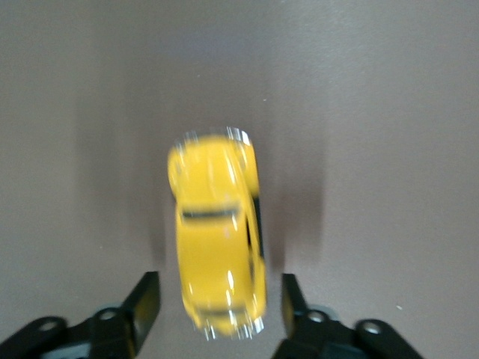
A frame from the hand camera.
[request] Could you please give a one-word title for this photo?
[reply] Car
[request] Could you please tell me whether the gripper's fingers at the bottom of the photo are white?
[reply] No, they are black.
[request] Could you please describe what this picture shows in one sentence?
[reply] A yellow toy car sits on a plain grey surface, seen from above, between the two black fingers of a gripper.
